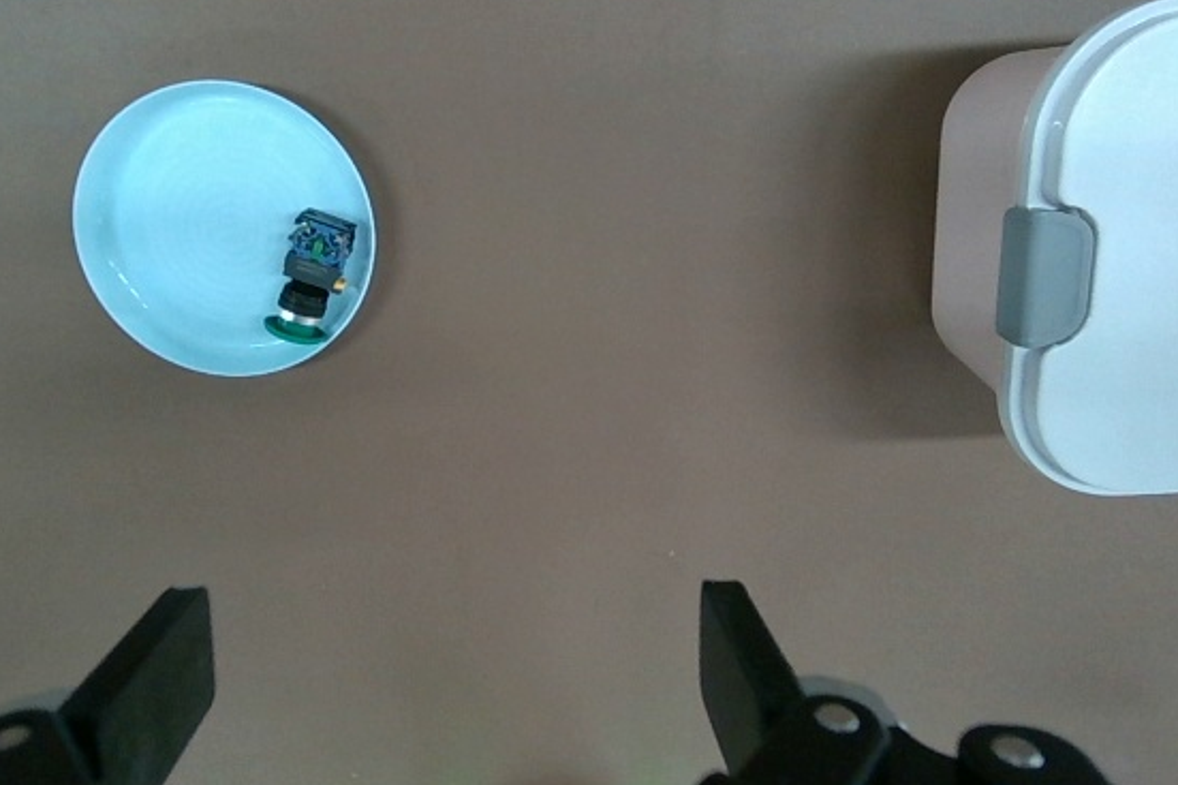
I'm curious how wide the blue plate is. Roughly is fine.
Roughly 18 cm
